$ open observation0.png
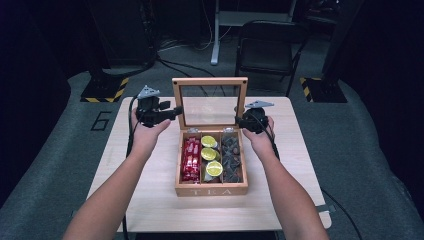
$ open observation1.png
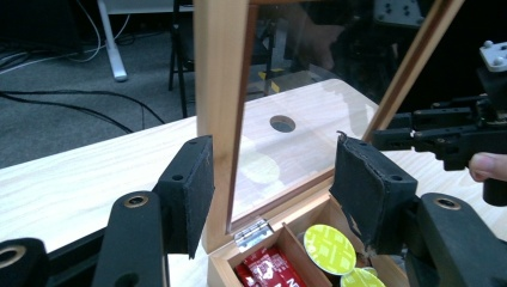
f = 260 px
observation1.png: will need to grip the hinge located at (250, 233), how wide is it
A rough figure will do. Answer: Approximately 0.02 meters
